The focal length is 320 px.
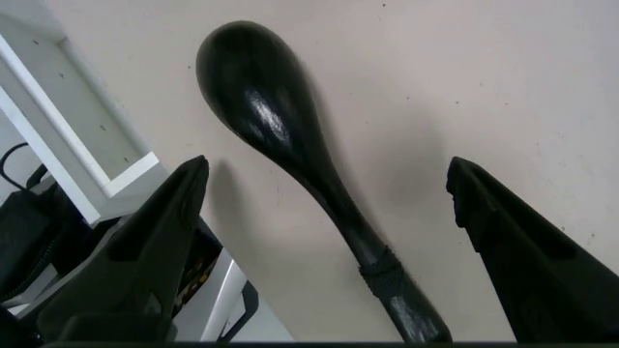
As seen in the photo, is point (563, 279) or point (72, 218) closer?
point (563, 279)

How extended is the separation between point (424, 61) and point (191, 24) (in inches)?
3.62

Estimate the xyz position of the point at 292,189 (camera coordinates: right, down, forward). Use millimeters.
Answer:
(-5, 6, 125)

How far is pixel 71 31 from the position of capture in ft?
0.407

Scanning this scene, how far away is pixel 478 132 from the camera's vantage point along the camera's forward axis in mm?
121

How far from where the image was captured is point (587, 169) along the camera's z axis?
121 millimetres

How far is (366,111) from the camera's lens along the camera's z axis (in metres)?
0.127

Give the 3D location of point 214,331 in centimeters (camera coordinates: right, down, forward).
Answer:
(-21.1, 35.9, 72.1)

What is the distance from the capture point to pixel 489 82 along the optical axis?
120 millimetres

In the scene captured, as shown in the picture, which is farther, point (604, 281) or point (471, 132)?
point (471, 132)

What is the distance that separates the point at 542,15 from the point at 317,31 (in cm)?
8.6

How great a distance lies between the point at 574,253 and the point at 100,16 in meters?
0.169

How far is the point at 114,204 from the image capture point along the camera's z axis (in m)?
0.424

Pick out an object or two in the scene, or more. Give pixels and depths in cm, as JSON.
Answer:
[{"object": "black spoon", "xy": [290, 126], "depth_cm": 10.3}]

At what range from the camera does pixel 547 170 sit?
0.397 ft

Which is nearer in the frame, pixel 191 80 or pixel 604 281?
pixel 604 281

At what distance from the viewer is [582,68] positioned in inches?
4.70

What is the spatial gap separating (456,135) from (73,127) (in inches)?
18.90
